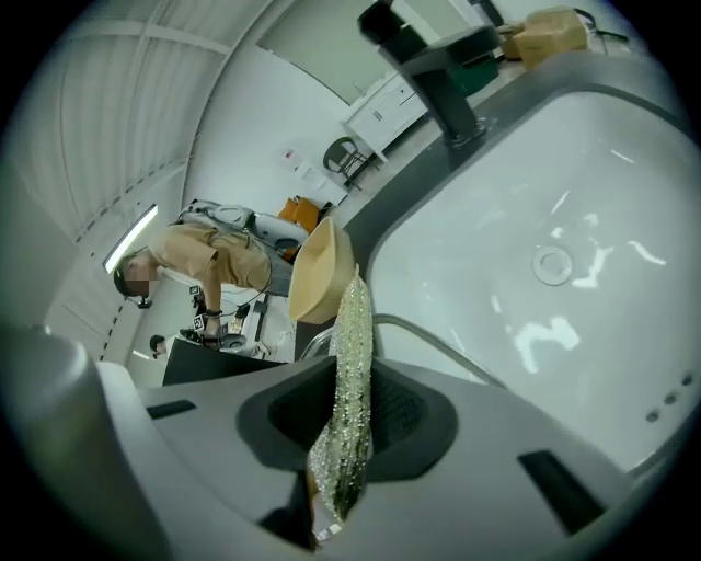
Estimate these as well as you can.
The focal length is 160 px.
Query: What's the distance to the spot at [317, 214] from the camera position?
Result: 288.2 cm
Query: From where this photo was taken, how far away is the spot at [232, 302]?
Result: 347.6 cm
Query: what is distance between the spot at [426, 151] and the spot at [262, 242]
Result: 88.8 cm
